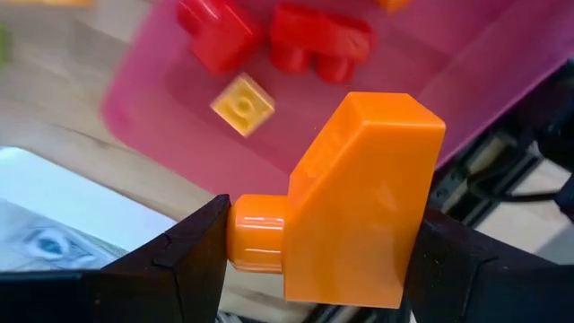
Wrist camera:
Question: Tap the yellow brick near 242,106 on its right side, camera view. Does the yellow brick near 242,106 end up closer or farther, relative to the orange brick near 360,194?
Answer: farther

Question: From the camera's view, which side of the yellow brick near 242,106 should you push, left or right, to slide it toward the orange brick near 360,194?
Answer: left

Question: A list sorted from nearest to farthest from the camera puts the yellow brick near 242,106 before the orange brick near 360,194. Is that order correct or wrong?
Answer: wrong

Question: With view-space z negative in front of the camera, would the orange brick near 360,194 or the yellow brick near 242,106 have a z of smaller magnitude? Answer the orange brick near 360,194 or the yellow brick near 242,106.
Answer: the orange brick

